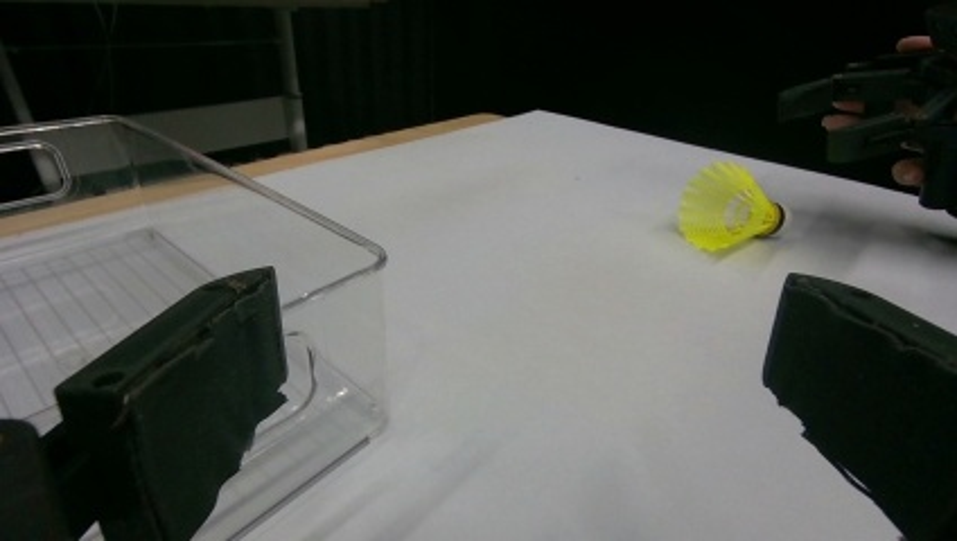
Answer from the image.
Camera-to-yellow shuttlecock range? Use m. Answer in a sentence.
The distance from the camera to the yellow shuttlecock is 0.357 m.
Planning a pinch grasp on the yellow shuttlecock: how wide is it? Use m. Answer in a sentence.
Edge to edge, the yellow shuttlecock spans 0.059 m.
